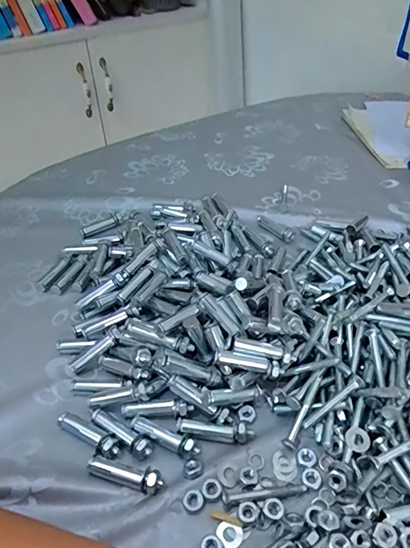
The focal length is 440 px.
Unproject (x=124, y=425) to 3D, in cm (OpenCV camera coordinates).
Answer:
(-6.0, 11.4, 32.9)

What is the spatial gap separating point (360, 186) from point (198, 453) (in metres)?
0.430

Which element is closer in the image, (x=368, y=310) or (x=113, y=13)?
(x=368, y=310)

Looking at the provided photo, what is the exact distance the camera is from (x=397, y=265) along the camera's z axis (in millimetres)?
403

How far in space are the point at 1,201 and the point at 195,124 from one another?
0.357 m

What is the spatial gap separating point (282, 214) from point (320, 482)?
323mm

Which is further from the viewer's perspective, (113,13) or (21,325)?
(113,13)

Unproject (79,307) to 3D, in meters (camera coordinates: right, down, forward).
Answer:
(-0.118, 0.031, 0.411)

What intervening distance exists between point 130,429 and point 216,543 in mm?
99

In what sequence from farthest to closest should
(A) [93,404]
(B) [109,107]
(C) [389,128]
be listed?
(B) [109,107] → (C) [389,128] → (A) [93,404]

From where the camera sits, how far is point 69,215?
55.6 centimetres

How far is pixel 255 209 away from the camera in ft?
1.822

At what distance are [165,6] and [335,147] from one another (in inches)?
38.03

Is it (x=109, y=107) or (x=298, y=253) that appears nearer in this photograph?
(x=298, y=253)

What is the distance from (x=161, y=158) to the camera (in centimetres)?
66.5

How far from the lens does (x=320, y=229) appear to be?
504 mm

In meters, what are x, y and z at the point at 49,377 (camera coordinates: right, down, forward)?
(-0.131, 0.088, 0.370)

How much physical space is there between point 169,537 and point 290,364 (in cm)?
15.0

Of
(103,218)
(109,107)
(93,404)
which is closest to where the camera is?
(93,404)

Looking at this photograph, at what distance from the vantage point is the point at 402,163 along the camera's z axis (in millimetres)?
622

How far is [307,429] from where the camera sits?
1.063ft

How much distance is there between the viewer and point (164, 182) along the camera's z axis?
61.8cm

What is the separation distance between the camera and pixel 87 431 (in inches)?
12.82
